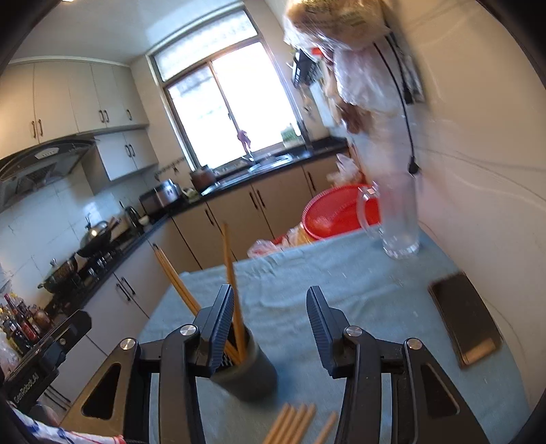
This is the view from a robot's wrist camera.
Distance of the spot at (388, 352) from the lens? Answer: It's about 63mm away.
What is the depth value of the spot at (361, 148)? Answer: Close to 932mm.
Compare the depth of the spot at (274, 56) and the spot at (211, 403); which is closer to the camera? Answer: Pretty sure it's the spot at (211, 403).
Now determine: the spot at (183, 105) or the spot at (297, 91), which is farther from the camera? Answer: The spot at (183, 105) is farther.
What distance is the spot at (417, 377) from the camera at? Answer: I'd say 45mm.
